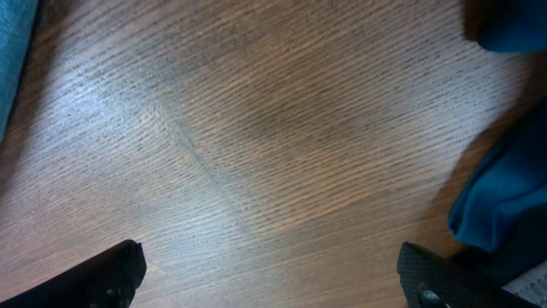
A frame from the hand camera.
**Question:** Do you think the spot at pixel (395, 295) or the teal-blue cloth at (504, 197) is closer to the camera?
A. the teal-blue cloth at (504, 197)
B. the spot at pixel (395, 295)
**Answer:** A

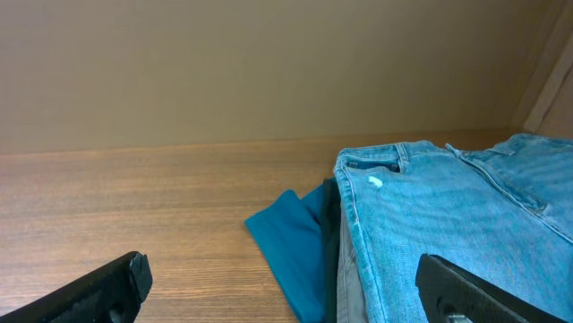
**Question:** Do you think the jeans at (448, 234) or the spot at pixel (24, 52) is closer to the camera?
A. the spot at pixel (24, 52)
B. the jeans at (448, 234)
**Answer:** B

